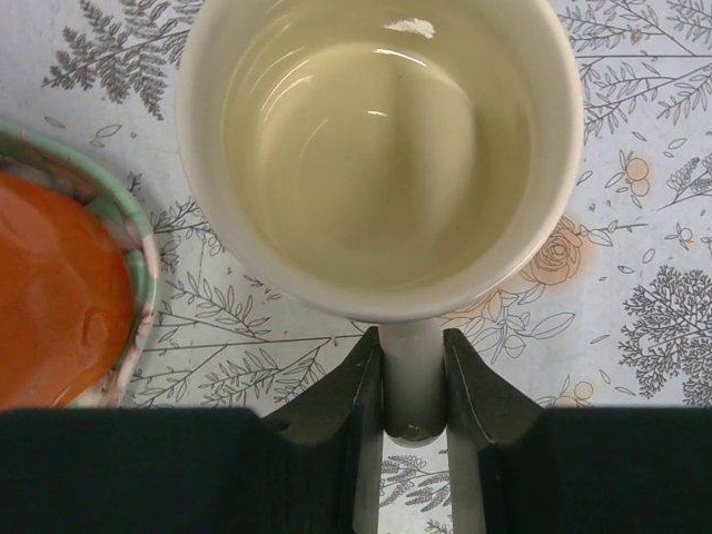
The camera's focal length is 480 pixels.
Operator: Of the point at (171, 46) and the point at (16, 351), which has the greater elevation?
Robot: The point at (16, 351)
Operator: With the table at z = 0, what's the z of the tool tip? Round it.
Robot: Roughly 4 cm
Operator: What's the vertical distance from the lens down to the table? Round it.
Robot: Roughly 19 cm
